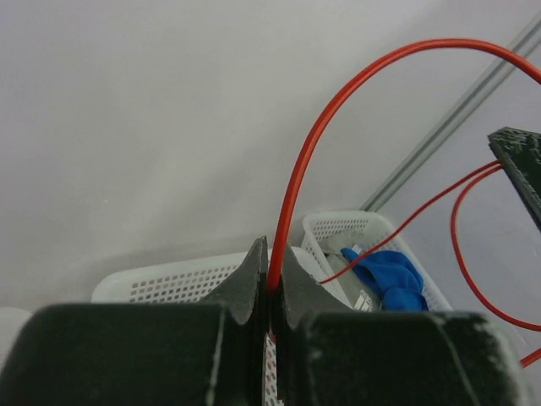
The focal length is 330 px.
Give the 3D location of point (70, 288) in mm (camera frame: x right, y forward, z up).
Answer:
(-271, 435, -112)

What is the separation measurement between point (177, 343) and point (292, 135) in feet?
1.373

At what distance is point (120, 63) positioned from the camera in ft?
0.823

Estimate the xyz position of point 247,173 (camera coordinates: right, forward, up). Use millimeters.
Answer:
(-38, 447, 41)

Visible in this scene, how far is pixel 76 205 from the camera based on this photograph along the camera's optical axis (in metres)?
0.335

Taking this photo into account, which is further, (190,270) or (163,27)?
(190,270)

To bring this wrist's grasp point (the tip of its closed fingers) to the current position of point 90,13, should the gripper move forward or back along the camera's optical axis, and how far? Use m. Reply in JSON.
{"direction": "forward", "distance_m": 0.068}

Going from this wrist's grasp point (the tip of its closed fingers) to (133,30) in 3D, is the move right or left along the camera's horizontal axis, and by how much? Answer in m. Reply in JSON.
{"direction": "left", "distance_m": 0.101}

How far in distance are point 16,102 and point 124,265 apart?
0.275 m

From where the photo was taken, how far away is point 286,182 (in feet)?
1.694

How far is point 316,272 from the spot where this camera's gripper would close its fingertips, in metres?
0.429

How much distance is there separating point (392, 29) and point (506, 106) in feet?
1.112

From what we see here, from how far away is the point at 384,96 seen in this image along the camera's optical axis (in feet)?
1.561

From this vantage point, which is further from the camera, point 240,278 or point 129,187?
point 129,187

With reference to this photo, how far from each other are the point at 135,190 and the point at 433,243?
23.73 inches

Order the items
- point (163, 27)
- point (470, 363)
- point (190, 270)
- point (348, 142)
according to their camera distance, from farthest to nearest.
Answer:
point (348, 142), point (190, 270), point (163, 27), point (470, 363)

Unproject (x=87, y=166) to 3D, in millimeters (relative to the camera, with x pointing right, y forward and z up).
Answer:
(-175, 306, 35)

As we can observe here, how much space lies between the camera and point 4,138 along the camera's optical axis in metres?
0.248

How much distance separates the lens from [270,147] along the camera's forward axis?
431 millimetres

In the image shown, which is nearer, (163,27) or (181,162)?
(163,27)

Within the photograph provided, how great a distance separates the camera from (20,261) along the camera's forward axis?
0.353 metres

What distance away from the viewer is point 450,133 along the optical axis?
0.639m

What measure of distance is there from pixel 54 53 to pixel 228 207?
29.8 centimetres

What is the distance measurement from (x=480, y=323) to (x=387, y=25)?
1.354ft

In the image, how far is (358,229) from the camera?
0.762 metres

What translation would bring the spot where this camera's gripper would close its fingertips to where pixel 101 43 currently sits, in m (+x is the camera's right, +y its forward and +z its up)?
(-0.122, 0.085, 0.133)

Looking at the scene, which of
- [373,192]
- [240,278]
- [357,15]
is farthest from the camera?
[373,192]
